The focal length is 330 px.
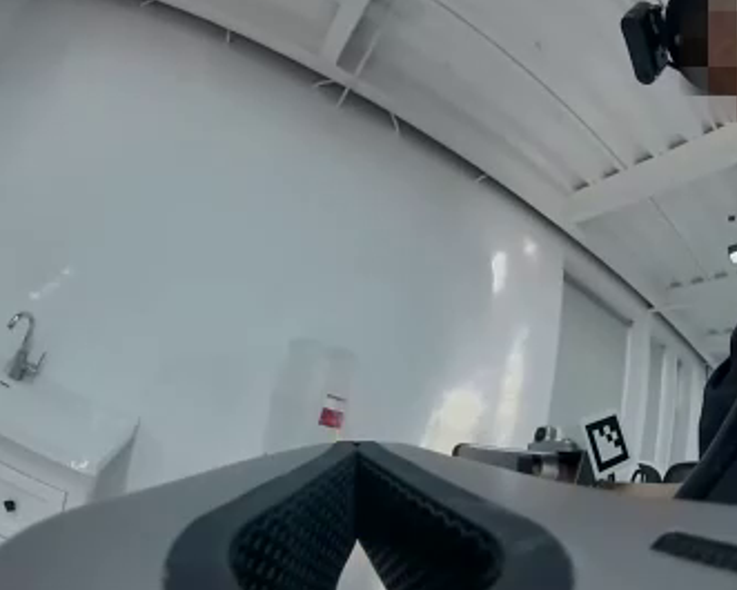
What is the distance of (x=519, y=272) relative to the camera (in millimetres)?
2208

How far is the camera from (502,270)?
212.6cm

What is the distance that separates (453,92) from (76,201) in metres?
2.06

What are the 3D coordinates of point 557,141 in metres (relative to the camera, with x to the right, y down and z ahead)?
(1.221, -0.975, 1.864)

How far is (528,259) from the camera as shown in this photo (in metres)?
2.27

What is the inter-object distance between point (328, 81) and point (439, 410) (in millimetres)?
1981

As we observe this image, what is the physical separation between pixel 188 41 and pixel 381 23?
3.569 feet

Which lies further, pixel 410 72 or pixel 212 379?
pixel 410 72

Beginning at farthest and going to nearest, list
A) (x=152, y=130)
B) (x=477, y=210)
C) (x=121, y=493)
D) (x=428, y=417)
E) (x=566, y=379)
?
(x=566, y=379), (x=477, y=210), (x=428, y=417), (x=152, y=130), (x=121, y=493)

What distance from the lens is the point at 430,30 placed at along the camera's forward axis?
143.1 centimetres

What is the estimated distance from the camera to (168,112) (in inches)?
53.41

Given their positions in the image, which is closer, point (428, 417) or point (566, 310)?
point (428, 417)

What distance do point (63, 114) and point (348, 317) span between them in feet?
5.70

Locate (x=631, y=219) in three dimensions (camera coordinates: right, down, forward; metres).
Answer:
(2.098, -0.584, 2.243)

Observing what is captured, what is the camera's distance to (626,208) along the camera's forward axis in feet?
7.08

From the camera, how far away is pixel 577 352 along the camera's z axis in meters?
2.59

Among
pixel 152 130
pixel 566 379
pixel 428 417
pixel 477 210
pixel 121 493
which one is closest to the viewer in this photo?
pixel 121 493

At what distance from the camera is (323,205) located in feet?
5.39

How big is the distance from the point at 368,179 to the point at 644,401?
138.92 inches

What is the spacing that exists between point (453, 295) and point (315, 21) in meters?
1.75

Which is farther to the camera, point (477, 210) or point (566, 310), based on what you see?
point (566, 310)

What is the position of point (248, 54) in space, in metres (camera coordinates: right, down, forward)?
(-0.687, -1.387, 1.592)

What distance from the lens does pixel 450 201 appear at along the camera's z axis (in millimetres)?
2031
